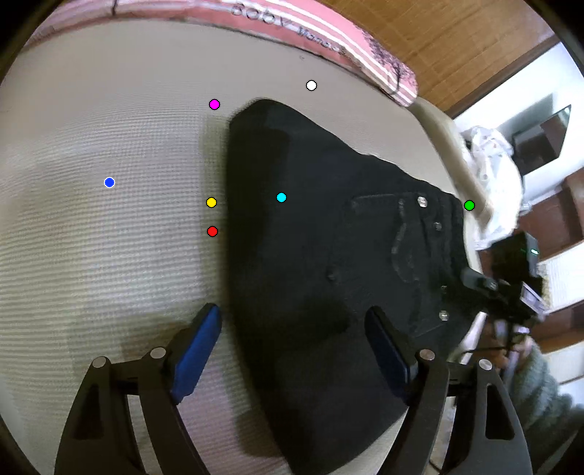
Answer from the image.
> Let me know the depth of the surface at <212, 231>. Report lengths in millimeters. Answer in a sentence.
In this image, the depth of the surface at <212, 231> is roughly 138mm.
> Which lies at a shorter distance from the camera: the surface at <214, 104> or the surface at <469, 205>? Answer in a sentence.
Of the surface at <214, 104> and the surface at <469, 205>, the lower depth value goes to the surface at <214, 104>.
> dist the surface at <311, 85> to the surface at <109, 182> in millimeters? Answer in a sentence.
Going straight from the surface at <311, 85> to the surface at <109, 182> covers 280mm.
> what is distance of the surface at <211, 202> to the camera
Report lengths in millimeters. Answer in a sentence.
The estimated depth of the surface at <211, 202> from the camera is 142mm.
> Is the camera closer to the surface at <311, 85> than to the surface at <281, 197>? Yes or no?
No.
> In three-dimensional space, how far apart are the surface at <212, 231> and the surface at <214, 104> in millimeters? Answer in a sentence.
The distance separating the surface at <212, 231> and the surface at <214, 104> is roughly 124mm.
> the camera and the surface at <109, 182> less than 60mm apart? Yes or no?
No.
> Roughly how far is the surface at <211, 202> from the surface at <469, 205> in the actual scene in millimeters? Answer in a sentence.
The straight-line distance between the surface at <211, 202> and the surface at <469, 205> is 883mm.
